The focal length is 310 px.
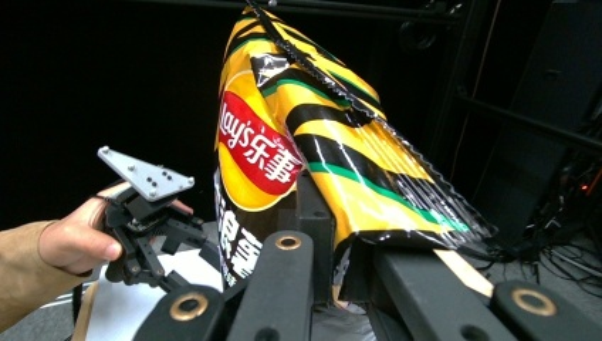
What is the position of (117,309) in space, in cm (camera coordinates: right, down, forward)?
(-23.2, 17.5, 38.7)

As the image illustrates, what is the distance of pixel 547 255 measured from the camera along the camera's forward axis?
1547 millimetres

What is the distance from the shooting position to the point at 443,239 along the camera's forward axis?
68mm

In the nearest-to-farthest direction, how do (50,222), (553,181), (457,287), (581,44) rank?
(457,287) → (50,222) → (581,44) → (553,181)

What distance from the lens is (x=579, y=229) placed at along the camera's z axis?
64.44 inches

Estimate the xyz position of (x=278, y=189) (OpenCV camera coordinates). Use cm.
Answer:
(-0.7, 0.6, 9.7)

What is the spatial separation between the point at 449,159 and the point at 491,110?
0.338 meters

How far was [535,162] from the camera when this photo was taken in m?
1.270

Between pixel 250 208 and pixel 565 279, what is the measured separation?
187.7 centimetres

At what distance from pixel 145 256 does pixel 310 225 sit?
11.10 inches

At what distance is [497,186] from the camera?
4.512 ft

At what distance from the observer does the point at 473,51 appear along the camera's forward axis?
1191 mm

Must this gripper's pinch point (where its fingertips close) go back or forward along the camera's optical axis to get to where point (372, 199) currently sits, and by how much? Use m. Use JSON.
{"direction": "back", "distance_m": 0.038}

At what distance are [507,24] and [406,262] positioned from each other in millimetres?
1376

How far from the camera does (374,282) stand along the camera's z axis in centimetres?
7.5

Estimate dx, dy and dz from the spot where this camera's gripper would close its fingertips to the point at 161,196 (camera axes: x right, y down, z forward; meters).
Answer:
(-0.143, 0.019, 0.184)

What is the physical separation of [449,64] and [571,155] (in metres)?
0.753

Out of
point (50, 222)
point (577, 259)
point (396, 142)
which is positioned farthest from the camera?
point (577, 259)

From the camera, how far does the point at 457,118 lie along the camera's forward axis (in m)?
1.307

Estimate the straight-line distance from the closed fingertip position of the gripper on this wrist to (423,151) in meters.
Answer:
1.415

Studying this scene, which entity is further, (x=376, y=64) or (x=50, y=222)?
(x=376, y=64)

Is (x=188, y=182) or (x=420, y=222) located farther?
(x=188, y=182)

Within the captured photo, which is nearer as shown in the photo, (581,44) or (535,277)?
(581,44)

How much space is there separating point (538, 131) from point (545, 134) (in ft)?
0.075

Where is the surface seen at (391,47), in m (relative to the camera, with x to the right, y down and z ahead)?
(0.348, -0.470, 1.181)

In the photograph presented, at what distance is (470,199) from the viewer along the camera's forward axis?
1.434 metres

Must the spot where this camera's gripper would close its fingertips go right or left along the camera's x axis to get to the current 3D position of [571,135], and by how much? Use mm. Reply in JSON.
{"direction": "right", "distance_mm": 776}
